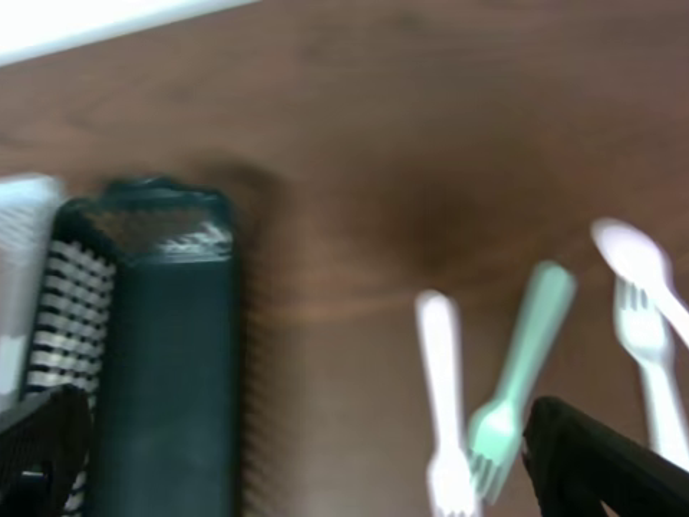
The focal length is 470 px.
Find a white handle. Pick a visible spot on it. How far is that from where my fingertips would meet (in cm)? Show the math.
Where the fingertips would meet: pixel (303, 427), depth ≈ 9.5 cm
White handle: pixel (671, 438), depth ≈ 27.7 cm
Forward = object depth - fingertip depth = 27.7 - 9.5 = 18.2 cm
Right of the fingertips ≈ 22.0 cm
Down from the fingertips ≈ 7.5 cm
Total distance = √(forward² + right² + down²) = √(18.2² + 22.0² + 7.5²) = 29.5 cm
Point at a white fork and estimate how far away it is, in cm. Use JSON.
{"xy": [441, 309], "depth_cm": 32.8}
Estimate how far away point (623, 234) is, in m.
0.322
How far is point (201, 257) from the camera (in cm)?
37.1
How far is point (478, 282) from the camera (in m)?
0.330
